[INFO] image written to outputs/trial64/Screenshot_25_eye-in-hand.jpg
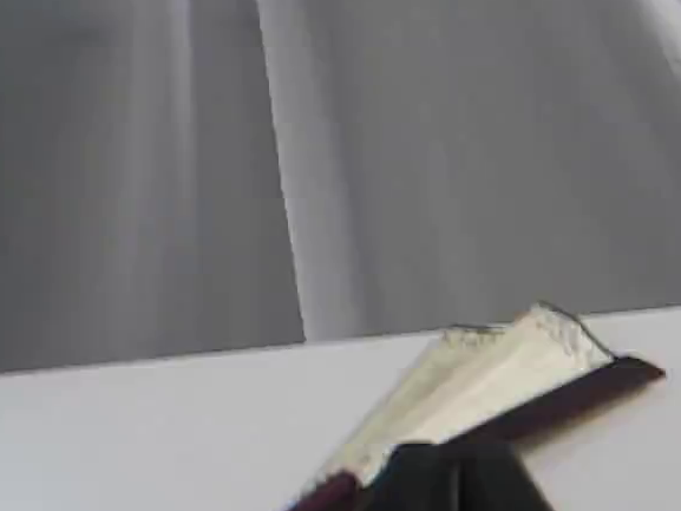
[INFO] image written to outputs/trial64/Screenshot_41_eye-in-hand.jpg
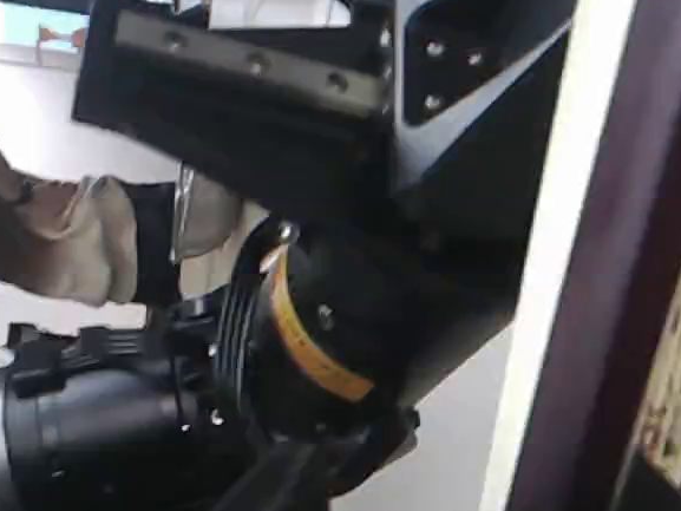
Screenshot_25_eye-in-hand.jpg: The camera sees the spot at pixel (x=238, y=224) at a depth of 4.7 feet.
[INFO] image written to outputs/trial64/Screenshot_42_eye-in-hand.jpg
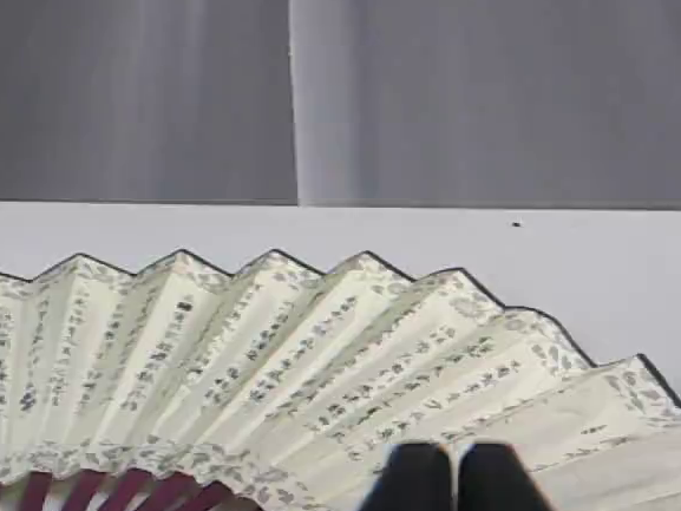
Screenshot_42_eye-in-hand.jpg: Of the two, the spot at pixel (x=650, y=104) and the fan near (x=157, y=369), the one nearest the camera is the fan near (x=157, y=369).
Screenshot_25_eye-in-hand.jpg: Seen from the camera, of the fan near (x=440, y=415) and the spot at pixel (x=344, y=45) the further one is the spot at pixel (x=344, y=45).
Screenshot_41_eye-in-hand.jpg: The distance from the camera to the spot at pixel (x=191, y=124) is 0.6 feet.
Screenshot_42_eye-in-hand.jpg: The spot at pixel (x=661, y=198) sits 4.7 feet from the camera.
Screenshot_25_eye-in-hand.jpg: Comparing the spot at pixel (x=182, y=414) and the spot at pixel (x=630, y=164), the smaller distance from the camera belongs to the spot at pixel (x=182, y=414).
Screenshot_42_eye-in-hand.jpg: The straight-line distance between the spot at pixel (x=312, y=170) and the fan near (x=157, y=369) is 3.0 feet.
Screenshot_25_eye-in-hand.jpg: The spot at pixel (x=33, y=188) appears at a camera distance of 4.8 feet.
